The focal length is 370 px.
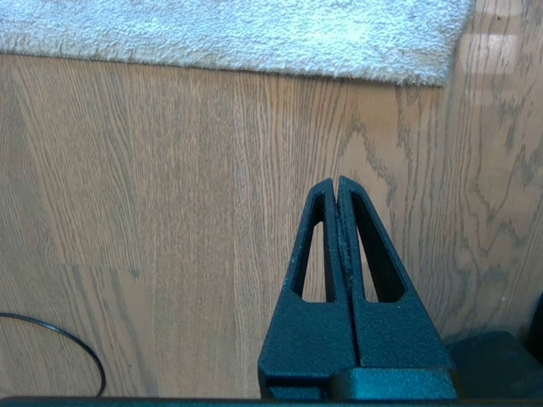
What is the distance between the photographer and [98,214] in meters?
0.51

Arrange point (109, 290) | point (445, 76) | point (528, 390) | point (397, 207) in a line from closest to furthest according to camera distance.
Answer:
point (528, 390) → point (445, 76) → point (397, 207) → point (109, 290)

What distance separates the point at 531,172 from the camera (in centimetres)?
40.9

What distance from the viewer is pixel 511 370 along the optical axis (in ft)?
1.24

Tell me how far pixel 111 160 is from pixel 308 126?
0.820ft

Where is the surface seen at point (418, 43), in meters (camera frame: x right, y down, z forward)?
(0.146, -0.158, 0.352)

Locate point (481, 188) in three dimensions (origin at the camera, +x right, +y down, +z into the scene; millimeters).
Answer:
(256, -18, 425)

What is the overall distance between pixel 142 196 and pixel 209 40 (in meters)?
0.21

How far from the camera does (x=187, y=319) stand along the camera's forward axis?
562mm

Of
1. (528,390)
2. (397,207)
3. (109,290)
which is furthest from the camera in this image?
(109,290)

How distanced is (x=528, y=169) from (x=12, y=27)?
1.968 ft

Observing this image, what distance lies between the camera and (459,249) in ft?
1.51

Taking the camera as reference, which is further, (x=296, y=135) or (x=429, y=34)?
(x=296, y=135)

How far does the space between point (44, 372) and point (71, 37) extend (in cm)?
55.1

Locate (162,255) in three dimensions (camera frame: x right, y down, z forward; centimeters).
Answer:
(-15.0, 7.3, 52.3)

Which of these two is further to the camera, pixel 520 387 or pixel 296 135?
pixel 296 135

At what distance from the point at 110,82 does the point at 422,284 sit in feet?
1.53

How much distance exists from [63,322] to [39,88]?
360mm

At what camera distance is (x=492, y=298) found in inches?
18.96

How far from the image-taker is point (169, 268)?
0.53m

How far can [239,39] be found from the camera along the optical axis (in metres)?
0.39

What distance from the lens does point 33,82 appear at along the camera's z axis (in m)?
0.45

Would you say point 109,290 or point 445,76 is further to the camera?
point 109,290
